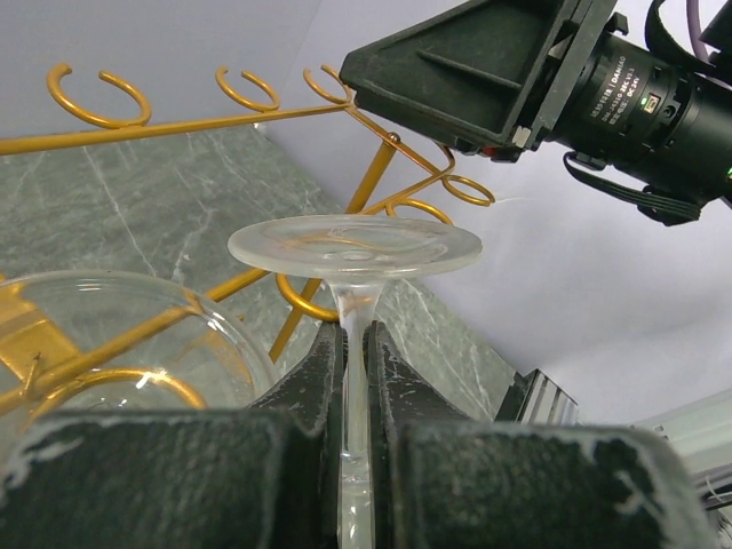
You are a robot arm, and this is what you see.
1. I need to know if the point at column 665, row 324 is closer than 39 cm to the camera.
no
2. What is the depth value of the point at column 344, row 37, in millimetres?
roughly 769 mm
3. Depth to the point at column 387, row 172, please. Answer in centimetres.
roughly 81.5 cm
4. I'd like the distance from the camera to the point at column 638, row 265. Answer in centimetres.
roughly 66.4 cm
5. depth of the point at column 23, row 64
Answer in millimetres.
roughly 508 mm
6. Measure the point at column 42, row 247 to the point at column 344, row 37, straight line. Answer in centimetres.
roughly 57.4 cm
